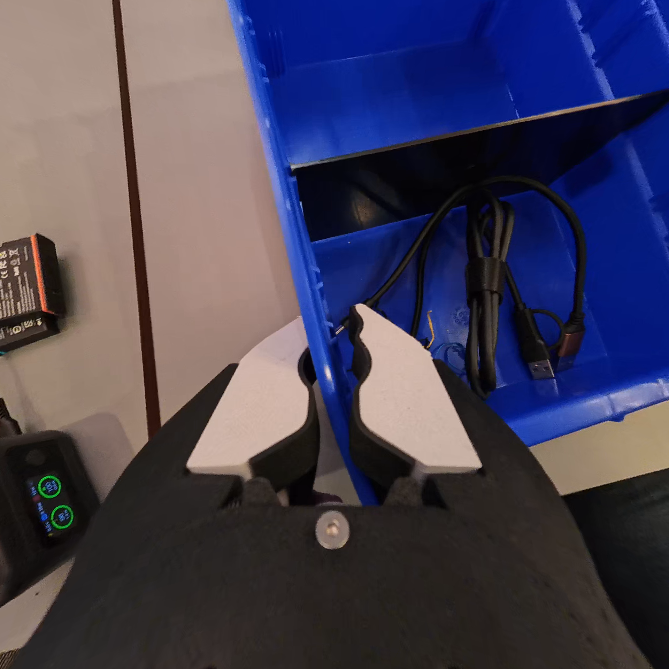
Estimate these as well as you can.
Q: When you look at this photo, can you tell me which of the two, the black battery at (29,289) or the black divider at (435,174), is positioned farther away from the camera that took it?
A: The black battery
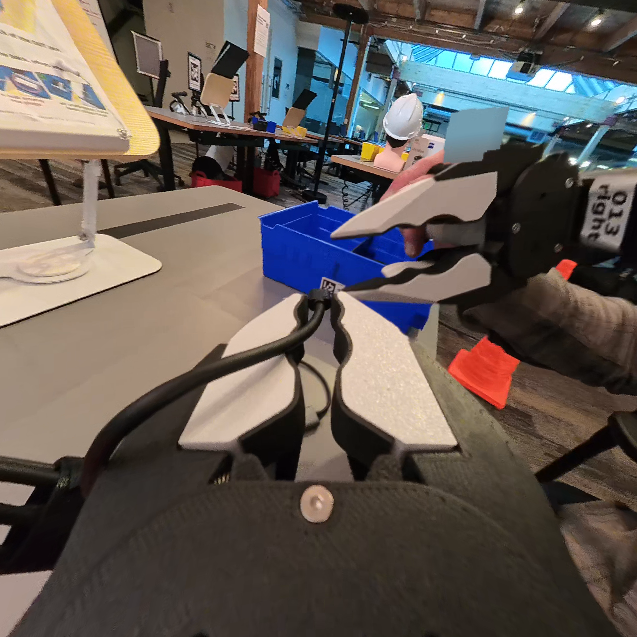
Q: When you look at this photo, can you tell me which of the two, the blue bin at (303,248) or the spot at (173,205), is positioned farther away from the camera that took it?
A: The spot at (173,205)
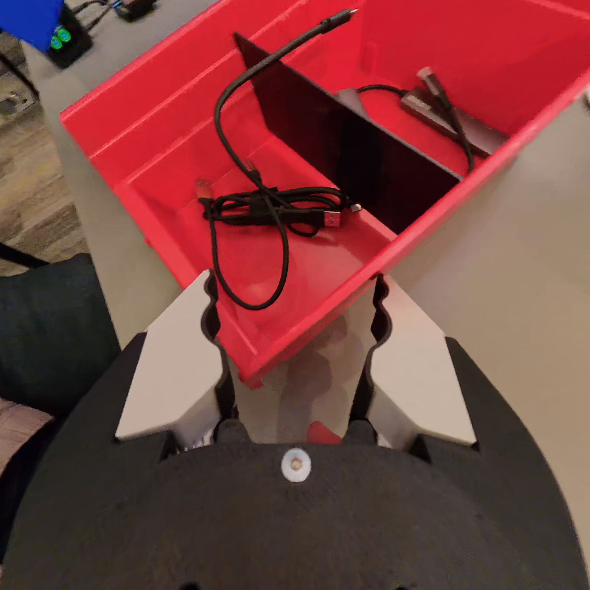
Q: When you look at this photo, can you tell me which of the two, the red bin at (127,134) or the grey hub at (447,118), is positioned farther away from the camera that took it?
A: The grey hub
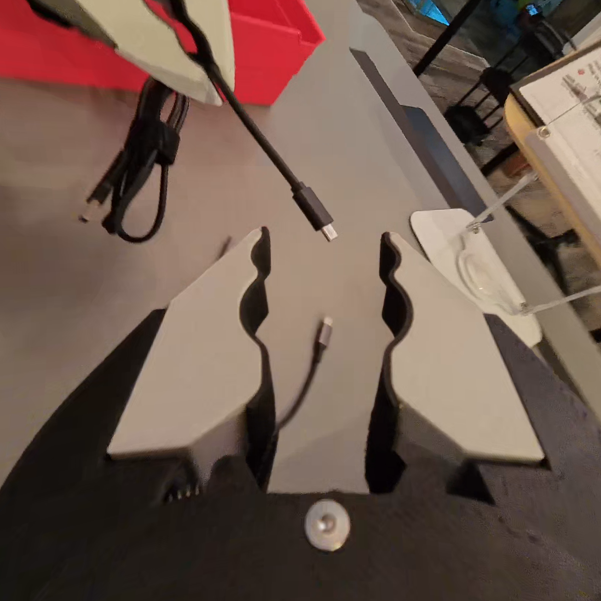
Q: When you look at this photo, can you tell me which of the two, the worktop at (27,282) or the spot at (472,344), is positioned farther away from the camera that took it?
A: The worktop at (27,282)
